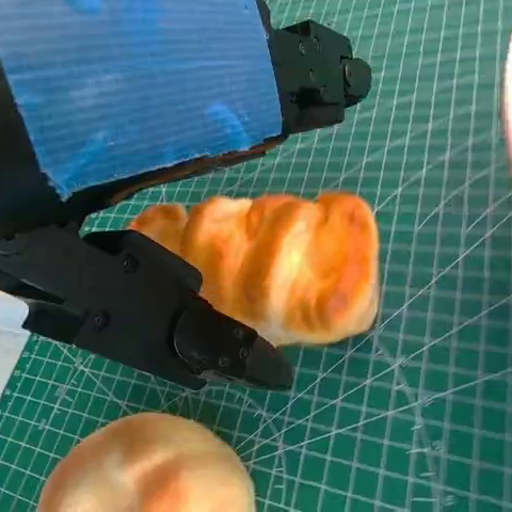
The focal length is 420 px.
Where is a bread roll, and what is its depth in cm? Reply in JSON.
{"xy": [149, 461], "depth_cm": 12.7}
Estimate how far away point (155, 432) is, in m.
0.137
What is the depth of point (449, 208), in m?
0.186
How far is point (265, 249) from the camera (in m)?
0.143
